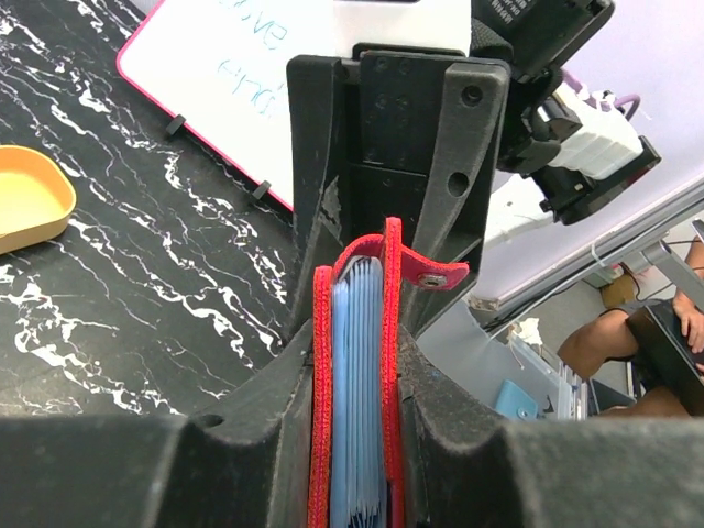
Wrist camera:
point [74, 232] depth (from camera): 54.3 cm
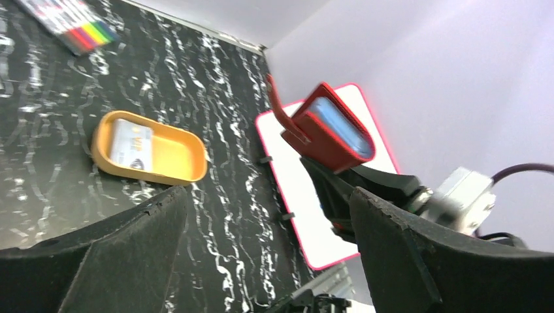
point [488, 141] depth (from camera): 60.4 cm
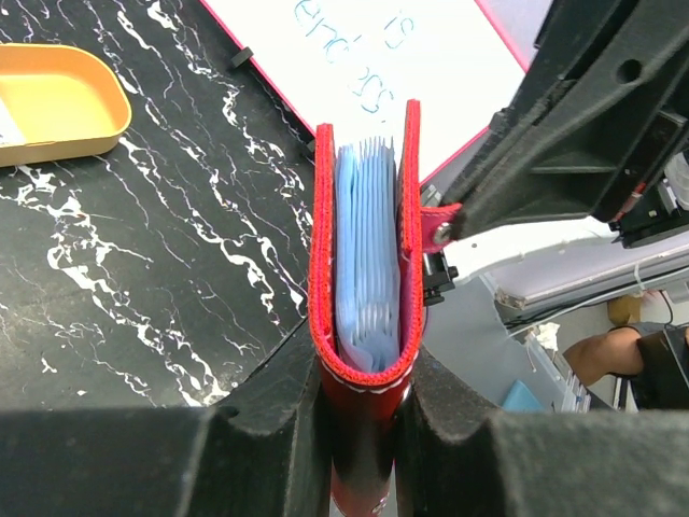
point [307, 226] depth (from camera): 64.1 cm
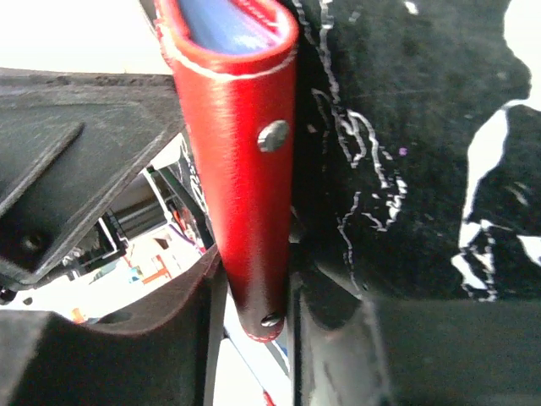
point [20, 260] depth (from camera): 12.5 cm
